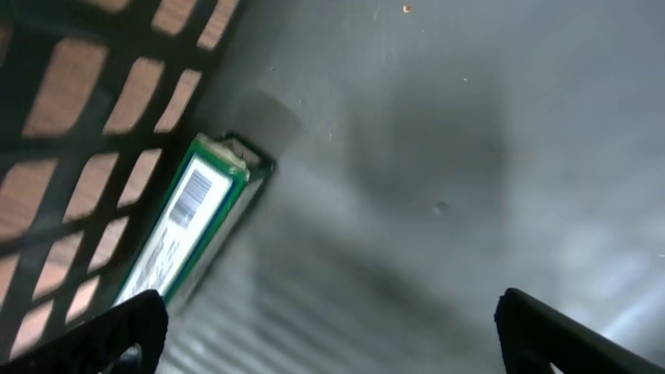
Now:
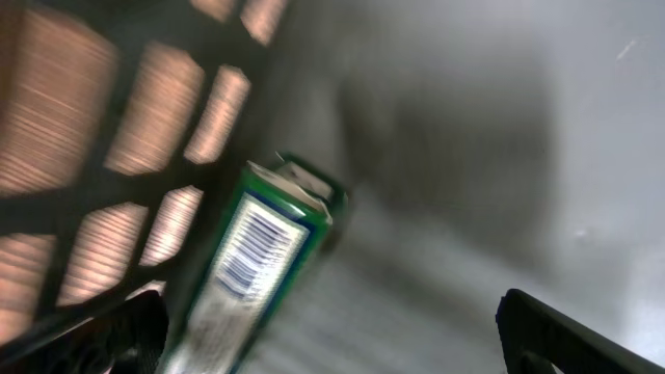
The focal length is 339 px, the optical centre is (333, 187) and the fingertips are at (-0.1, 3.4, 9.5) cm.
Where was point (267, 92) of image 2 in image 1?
[218, 87]
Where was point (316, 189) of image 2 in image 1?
[247, 157]
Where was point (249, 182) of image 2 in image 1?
[198, 147]
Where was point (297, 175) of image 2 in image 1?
[235, 147]
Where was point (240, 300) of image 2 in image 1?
[184, 229]
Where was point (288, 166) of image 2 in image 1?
[229, 141]
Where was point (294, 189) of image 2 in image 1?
[228, 153]
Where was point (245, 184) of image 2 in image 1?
[195, 148]
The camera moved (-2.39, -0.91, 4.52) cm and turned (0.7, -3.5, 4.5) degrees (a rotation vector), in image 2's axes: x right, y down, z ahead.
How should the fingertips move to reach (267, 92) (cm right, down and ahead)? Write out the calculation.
In image 1: (218, 87)
Lens distortion: small
Without the rotation = (218, 87) rotated by (-0.7, 3.5, -4.5) degrees = (234, 102)
Disparity in x = 234 - 267 = -33 px
Pixels from centre = 234 - 333 = -99 px
Depth = (focal length * move right - pixels from centre * move ahead) / disparity = (339 * (-2.39) - (-99) * 4.52) / (-33) = (-810.21 - (-447.48)) / (-33) = -362.73 / (-33) = 11.0 cm
Right of the camera = (x - centre x) * depth / focal length = (267 - 333) * 11.0 / 339 = -2.1 cm
Down from the camera = (y - centre y) * depth / focal length = (92 - 187) * 11.0 / 339 = -3.1 cm
Offset = (right, down, depth) - fingertips = (-2.1, -3.1, 11.0) - (-0.1, 3.4, 9.5) = (-2.0, -6.5, 1.5) cm
Between the fingers? no
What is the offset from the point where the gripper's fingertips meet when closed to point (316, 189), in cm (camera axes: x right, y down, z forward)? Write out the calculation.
In image 1: (247, 157)
Lens distortion: small
Without the rotation = (247, 157) rotated by (-0.7, 3.5, -4.5) degrees = (267, 167)
Disparity in x = 267 - 316 = -49 px
Pixels from centre = 267 - 333 = -66 px
Depth = (focal length * move right - pixels from centre * move ahead) / disparity = (339 * (-2.39) - (-66) * 4.52) / (-49) = (-810.21 - (-298.32)) / (-49) = -511.89 / (-49) = 10.4 cm
Right of the camera = (x - centre x) * depth / focal length = (316 - 333) * 10.4 / 339 = -0.5 cm
Down from the camera = (y - centre y) * depth / focal length = (189 - 187) * 10.4 / 339 = 0.1 cm
Offset = (right, down, depth) - fingertips = (-0.5, 0.1, 10.4) - (-0.1, 3.4, 9.5) = (-0.4, -3.3, 0.9) cm
Between the fingers? no
